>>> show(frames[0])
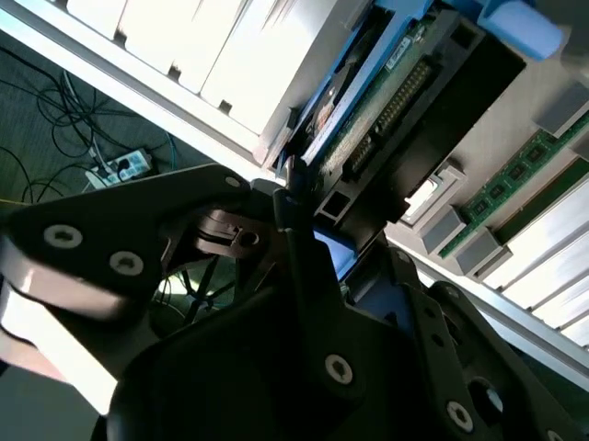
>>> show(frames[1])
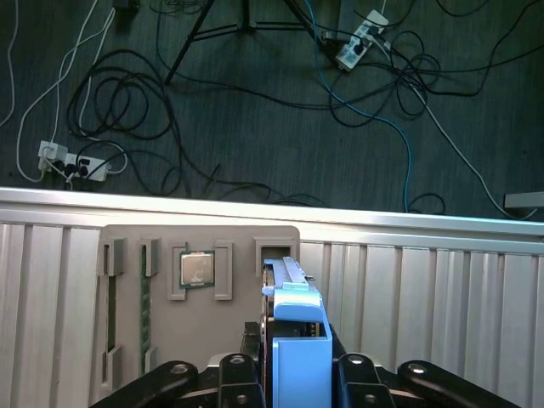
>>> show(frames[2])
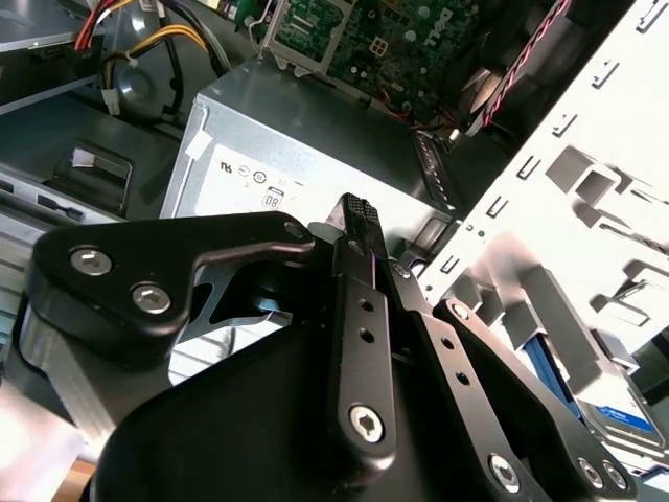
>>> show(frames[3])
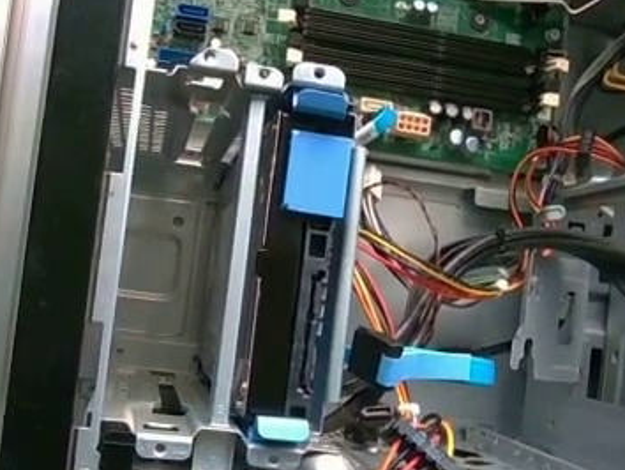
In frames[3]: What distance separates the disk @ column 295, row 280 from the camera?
about 22.9 cm

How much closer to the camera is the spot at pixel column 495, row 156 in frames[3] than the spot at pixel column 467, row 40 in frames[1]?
85.7 cm

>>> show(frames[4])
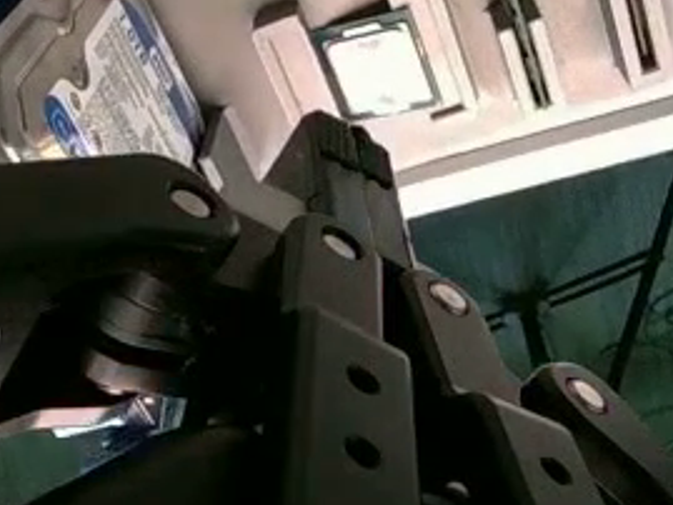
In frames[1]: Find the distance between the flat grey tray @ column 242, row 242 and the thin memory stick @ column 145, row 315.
about 12.1 cm

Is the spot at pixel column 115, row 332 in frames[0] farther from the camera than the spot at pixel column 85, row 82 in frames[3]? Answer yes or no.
no

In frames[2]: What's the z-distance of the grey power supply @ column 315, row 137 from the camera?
about 21.3 cm

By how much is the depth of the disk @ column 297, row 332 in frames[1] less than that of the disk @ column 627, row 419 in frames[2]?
22.2 cm

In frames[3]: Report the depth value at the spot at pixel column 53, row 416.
about 18.8 cm

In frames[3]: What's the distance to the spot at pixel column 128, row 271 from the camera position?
about 36.0 cm

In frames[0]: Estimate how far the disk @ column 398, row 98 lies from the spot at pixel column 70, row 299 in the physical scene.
about 9.7 cm

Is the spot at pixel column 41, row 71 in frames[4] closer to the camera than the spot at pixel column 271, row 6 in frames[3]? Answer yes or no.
yes

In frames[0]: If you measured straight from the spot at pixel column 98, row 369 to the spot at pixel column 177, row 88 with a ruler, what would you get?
about 22.8 cm

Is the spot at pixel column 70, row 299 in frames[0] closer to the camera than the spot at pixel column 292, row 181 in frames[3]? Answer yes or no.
yes

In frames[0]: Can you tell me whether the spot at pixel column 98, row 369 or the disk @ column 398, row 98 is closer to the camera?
the spot at pixel column 98, row 369

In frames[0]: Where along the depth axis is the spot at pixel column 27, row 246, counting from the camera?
about 6.4 cm

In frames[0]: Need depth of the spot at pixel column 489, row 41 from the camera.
about 9.2 cm

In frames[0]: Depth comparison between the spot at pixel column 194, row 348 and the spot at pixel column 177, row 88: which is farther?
the spot at pixel column 177, row 88

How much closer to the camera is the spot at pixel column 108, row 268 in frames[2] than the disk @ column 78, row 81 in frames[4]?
19.3 cm

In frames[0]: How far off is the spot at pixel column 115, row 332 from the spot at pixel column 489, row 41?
about 11.0 cm

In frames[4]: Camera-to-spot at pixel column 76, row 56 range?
about 26.8 cm

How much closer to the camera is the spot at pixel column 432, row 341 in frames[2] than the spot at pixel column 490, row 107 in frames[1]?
116.6 cm

